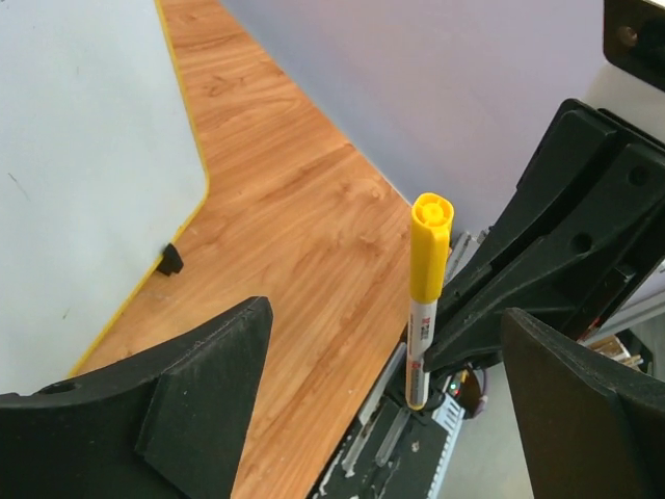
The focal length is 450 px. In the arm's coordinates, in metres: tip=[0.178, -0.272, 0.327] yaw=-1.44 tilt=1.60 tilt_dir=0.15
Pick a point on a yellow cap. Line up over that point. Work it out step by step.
Yellow cap: at (433, 208)
Where the gripper would land: (383, 309)
Error right in the image ≈ -0.009 m, ignoring height (the point only appears right of the landing spot because of the viewpoint)
Error up in the image ≈ 0.009 m
Image right, in the arm's axes = (cos(yaw), sin(yaw)) = (cos(-1.44), sin(-1.44)) = (0.130, -0.991)
Image up, in the arm's axes = (-sin(yaw), cos(yaw)) = (0.991, 0.130)
Move = error right × image right + error up × image up = -0.009 × (0.130, -0.991) + 0.009 × (0.991, 0.130) = (0.008, 0.010) m
New position = tip + move = (0.178, -0.272) + (0.008, 0.010) = (0.186, -0.262) m
Length of the move = √(0.008² + 0.010²) = 0.013 m
Lined up already (within 0.02 m)? 0.013 < 0.02, so yes
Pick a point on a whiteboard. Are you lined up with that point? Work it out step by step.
Whiteboard: at (73, 179)
Where the gripper would land: (383, 309)
Error right in the image ≈ -0.137 m
Error up in the image ≈ 0.153 m
Image right, in the arm's axes = (cos(yaw), sin(yaw)) = (cos(-1.44), sin(-1.44)) = (0.130, -0.991)
Image up, in the arm's axes = (-sin(yaw), cos(yaw)) = (0.991, 0.130)
Move = error right × image right + error up × image up = -0.137 × (0.130, -0.991) + 0.153 × (0.991, 0.130) = (0.134, 0.156) m
New position = tip + move = (0.178, -0.272) + (0.134, 0.156) = (0.312, -0.116) m
Length of the move = √(0.134² + 0.156²) = 0.206 m
Lined up (within 0.02 m)? 0.206 ≥ 0.02, so no
